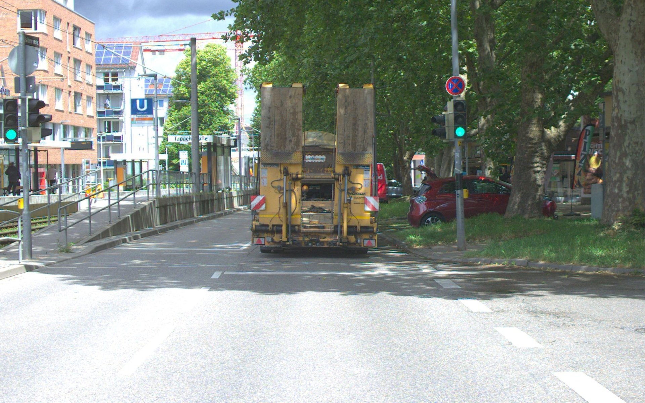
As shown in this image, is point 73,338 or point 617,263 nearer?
point 73,338

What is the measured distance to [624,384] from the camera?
865cm

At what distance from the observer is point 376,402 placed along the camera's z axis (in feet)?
26.0

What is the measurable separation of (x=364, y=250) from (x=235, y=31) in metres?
7.98

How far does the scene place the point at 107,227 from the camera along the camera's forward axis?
28682 mm

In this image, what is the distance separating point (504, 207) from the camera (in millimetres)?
30723

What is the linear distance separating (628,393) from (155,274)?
11611 mm

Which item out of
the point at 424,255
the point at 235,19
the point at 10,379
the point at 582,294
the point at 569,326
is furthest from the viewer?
the point at 235,19

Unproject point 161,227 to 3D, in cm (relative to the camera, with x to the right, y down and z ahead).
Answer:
(-475, 89, 3428)

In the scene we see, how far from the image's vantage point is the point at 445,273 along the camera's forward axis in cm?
1926

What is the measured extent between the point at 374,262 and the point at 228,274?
13.1 ft

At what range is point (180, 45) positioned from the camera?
47245mm

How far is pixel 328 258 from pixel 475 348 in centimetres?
1277

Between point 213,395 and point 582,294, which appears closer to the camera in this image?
point 213,395

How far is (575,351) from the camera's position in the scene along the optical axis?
34.2 feet

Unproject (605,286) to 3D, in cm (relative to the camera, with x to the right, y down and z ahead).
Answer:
(413, 128, 1664)

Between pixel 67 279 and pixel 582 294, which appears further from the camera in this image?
pixel 67 279

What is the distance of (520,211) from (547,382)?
20.0 m

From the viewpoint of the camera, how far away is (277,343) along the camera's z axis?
10915mm

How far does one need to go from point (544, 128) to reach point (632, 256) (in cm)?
916

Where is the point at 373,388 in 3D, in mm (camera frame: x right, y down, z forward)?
(397, 1416, 8579)

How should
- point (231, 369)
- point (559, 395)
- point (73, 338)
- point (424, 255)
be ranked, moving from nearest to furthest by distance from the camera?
point (559, 395) < point (231, 369) < point (73, 338) < point (424, 255)

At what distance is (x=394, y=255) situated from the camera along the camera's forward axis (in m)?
24.8
